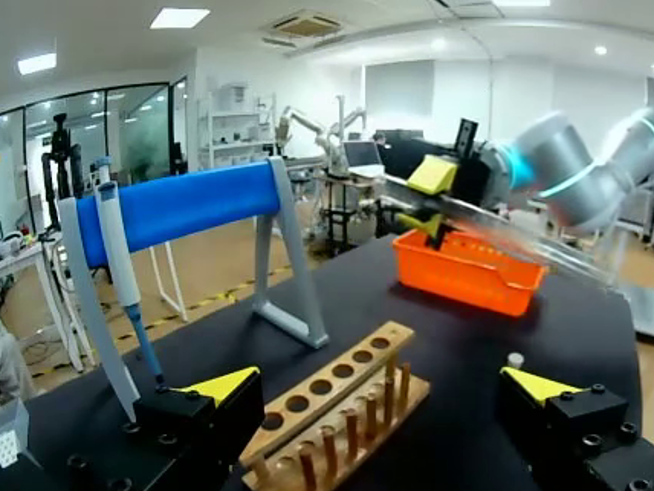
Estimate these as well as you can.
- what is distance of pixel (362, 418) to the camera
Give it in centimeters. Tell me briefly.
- Depth: 31.4 cm.
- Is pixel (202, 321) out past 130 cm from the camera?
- No.
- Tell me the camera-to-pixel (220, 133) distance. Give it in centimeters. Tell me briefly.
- Roughly 447.3 cm from the viewpoint.
